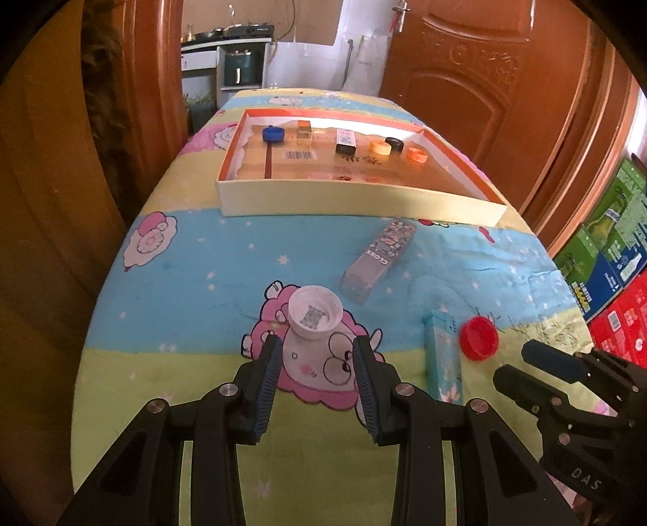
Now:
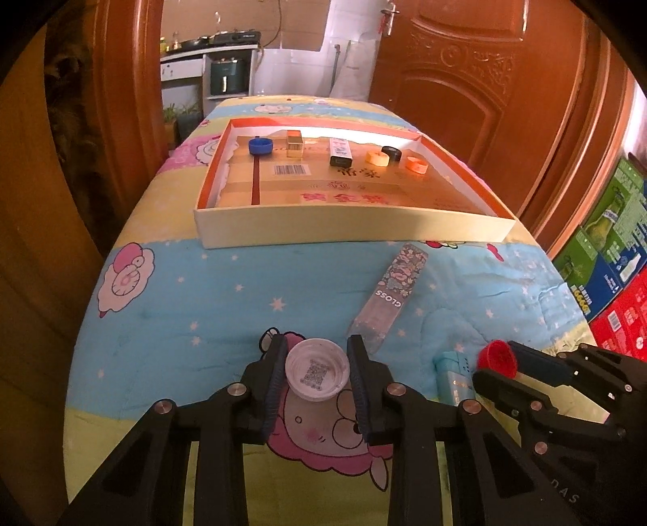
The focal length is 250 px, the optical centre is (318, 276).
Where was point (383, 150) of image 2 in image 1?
[386, 140]
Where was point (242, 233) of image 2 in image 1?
[256, 203]
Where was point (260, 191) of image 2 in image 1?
[272, 171]
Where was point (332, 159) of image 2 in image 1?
[337, 146]
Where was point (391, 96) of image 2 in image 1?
[401, 91]
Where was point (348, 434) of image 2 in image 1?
[338, 372]
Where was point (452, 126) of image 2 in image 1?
[459, 122]
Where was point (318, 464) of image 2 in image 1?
[308, 396]
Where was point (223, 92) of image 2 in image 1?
[237, 83]
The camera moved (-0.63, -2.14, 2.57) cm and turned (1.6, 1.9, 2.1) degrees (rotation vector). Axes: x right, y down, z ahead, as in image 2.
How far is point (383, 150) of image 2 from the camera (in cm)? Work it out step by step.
In image 1: (386, 140)
Lens distortion: too large to triangulate
Estimated depth: about 30.6 cm
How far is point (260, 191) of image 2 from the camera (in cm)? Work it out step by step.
In image 1: (272, 171)
Lens distortion: too large to triangulate
Estimated depth: about 20.2 cm
